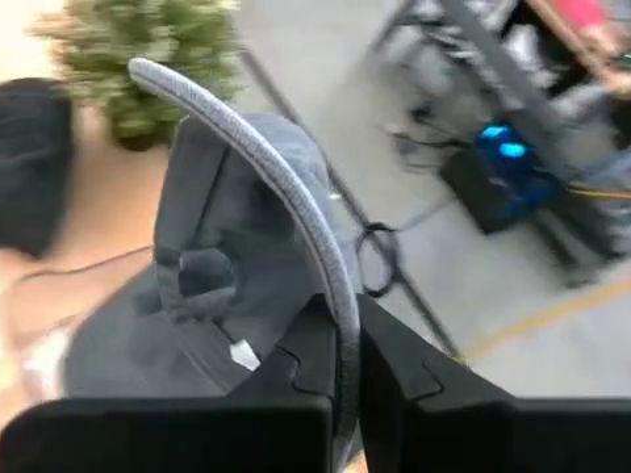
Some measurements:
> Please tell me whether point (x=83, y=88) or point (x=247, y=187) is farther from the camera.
point (x=83, y=88)
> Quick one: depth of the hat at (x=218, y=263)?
12.1 cm
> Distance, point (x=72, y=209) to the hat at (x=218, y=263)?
40.0 cm
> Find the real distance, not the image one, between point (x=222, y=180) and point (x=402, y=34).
323.6 cm
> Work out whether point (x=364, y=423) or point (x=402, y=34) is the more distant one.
point (x=402, y=34)
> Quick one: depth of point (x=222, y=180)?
11.2 cm
